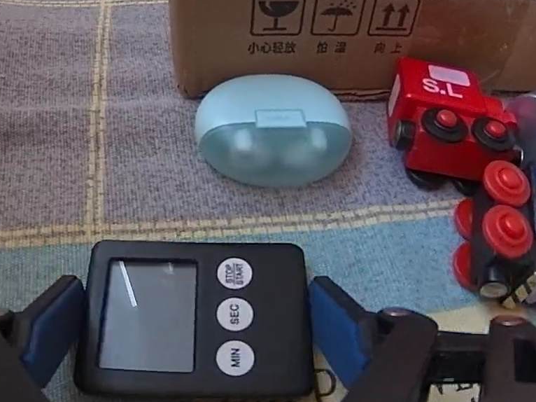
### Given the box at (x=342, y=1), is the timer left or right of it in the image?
left

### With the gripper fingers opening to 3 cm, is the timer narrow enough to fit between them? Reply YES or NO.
NO

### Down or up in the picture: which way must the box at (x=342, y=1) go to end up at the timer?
down

